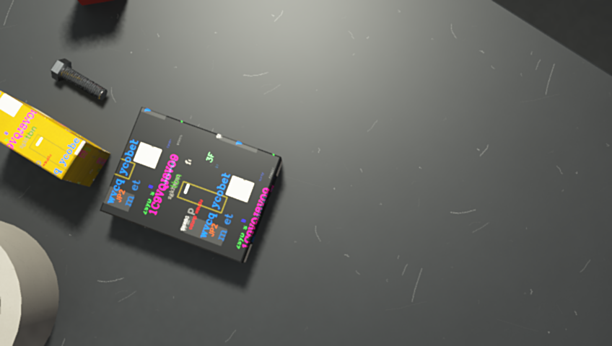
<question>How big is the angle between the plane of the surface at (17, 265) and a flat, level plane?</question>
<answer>90 deg.</answer>
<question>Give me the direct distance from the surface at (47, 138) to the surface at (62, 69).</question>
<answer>2.3 in.</answer>
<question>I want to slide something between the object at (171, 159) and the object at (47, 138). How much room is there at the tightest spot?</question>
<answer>0.6 in.</answer>
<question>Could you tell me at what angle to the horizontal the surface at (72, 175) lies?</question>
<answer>90 deg.</answer>
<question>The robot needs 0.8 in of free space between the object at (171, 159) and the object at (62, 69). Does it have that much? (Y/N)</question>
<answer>Y.</answer>
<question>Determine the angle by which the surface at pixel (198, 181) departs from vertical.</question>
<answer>90 deg.</answer>
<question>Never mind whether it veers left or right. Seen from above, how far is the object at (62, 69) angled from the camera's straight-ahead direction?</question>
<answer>59 deg.</answer>
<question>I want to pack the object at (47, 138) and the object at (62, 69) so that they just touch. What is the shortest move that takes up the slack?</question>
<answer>0.8 in.</answer>
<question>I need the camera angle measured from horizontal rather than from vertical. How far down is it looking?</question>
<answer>83 deg.</answer>
